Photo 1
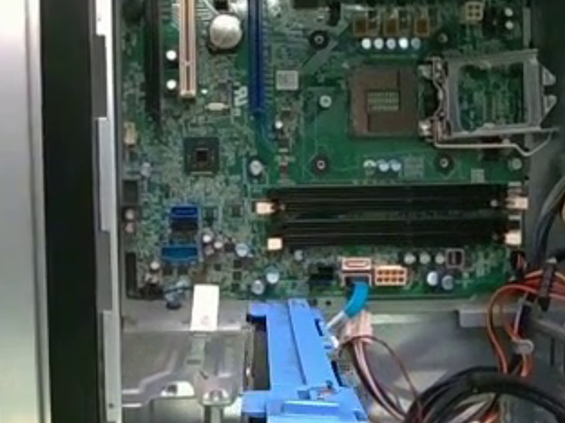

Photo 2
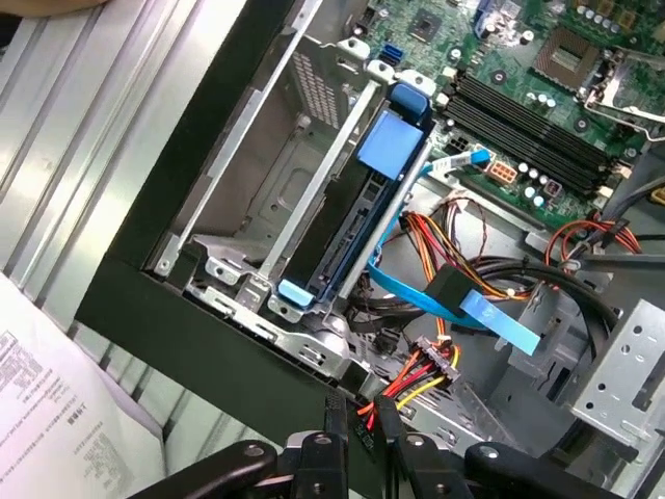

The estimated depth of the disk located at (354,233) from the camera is 20.0 centimeters.
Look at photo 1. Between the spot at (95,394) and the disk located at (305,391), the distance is 14.4 centimeters.
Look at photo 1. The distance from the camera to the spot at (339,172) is 43.6 centimeters.
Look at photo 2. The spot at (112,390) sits 36.7 centimeters from the camera.
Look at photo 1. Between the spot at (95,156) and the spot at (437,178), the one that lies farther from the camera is the spot at (437,178).
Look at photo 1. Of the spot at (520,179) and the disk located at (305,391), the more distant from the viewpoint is the spot at (520,179).
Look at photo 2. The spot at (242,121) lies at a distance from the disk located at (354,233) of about 7.3 centimeters.
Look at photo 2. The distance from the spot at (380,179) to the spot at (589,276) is 19.8 centimeters.
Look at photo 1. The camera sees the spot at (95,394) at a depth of 27.6 centimeters.
